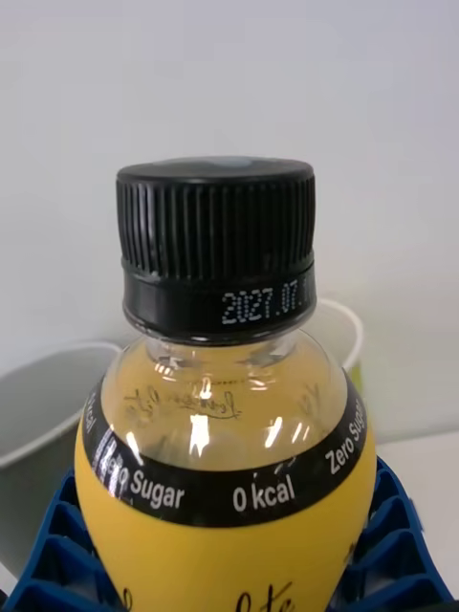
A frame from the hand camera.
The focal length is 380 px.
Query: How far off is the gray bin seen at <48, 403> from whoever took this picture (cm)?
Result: 41.2cm
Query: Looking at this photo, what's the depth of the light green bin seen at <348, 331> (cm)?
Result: 33.0cm
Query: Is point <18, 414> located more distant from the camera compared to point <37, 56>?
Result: yep
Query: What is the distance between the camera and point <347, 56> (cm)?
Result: 31.3cm
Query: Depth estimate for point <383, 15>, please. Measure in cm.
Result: 30.1cm
